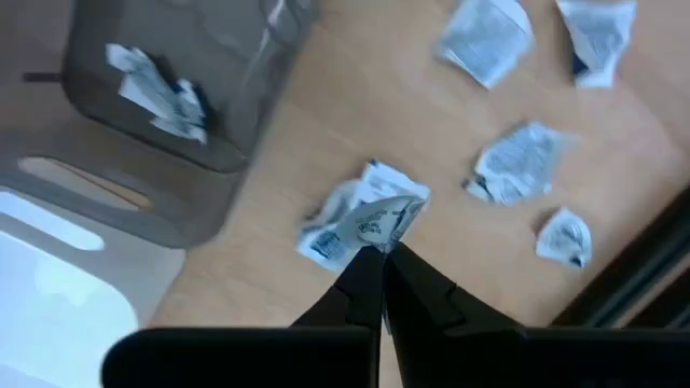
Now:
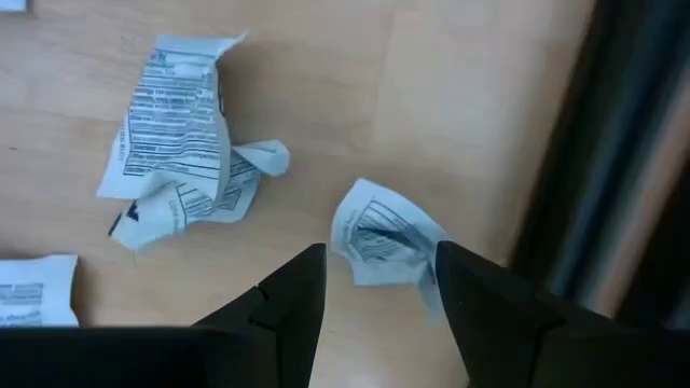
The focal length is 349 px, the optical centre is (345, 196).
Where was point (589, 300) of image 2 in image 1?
[637, 302]
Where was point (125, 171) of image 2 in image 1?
[486, 164]
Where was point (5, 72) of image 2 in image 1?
[463, 105]
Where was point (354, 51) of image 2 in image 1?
[595, 153]
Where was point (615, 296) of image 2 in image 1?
[640, 311]
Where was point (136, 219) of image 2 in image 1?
[484, 187]
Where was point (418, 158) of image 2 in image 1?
[592, 208]
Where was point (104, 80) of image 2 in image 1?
[496, 123]
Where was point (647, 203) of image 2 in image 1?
[677, 271]
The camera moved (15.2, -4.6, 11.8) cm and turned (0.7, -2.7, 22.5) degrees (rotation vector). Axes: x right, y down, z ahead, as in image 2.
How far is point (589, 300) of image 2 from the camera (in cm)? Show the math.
In image 1: (637, 302)
Lens distortion: small
Corrected for the turn = (637, 302) rotated by (-0.7, 2.7, -22.5) degrees = (687, 183)
Parallax in y = 183 - 300 = -117 px
Pixels from centre = 183 - 196 = -13 px
Depth = (focal length * move down - pixels from centre * move ahead) / parallax = (349 * (-4.6) - (-13) * 11.8) / (-117) = (-1605.4 - (-153.4)) / (-117) = -1452 / (-117) = 12.4 cm
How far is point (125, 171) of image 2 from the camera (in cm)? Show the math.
In image 1: (486, 164)
Lens distortion: small
Corrected for the turn = (486, 164) rotated by (-0.7, 2.7, -22.5) degrees = (482, 112)
Parallax in x = 482 - 125 = 357 px
Pixels from centre = 482 - 345 = 137 px
Depth = (focal length * move right - pixels from centre * move ahead) / parallax = (349 * 15.2 - 137 * 11.8) / 357 = (5304.8 - 1616.6) / 357 = 3688.2 / 357 = 10.3 cm
